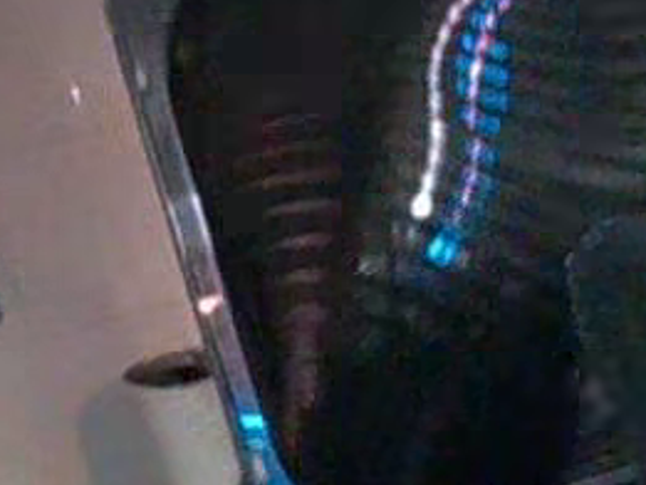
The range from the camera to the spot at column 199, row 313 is 50.2cm.
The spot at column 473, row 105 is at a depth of 49.9cm.
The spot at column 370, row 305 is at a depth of 48.0cm.
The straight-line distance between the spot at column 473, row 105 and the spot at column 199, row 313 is 16.8cm.
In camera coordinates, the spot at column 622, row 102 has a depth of 50.4cm.
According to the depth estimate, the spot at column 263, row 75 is 51.2cm from the camera.
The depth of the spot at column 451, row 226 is 48.6cm.
